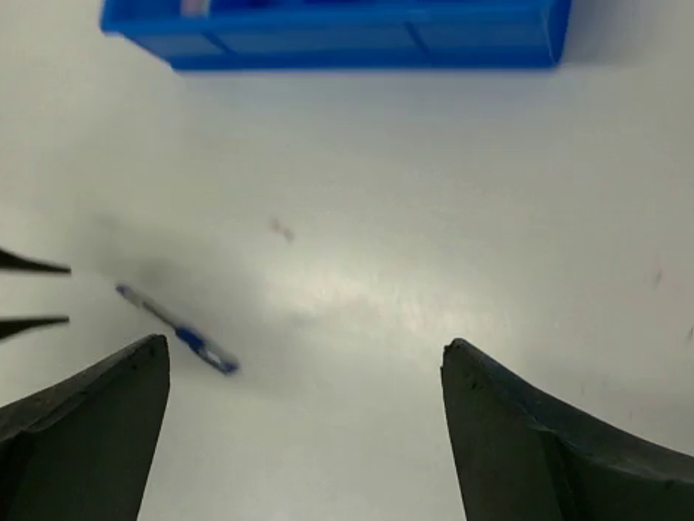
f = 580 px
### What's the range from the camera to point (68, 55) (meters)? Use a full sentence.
The camera is separated from point (68, 55) by 0.600 m.

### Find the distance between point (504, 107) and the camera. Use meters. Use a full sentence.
Looking through the camera, point (504, 107) is about 0.398 m away.

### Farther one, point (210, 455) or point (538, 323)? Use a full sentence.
Measured from the camera, the farther of point (210, 455) and point (538, 323) is point (210, 455).

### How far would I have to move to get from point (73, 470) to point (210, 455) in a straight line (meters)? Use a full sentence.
distance from point (73, 470) to point (210, 455) is roughly 0.390 m

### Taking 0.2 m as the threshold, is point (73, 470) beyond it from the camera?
no

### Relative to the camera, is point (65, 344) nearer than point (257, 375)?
no

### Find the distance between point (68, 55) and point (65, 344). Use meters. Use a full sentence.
Point (68, 55) and point (65, 344) are 0.303 m apart.

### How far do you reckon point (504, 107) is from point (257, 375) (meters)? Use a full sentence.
Point (504, 107) and point (257, 375) are 0.266 m apart.

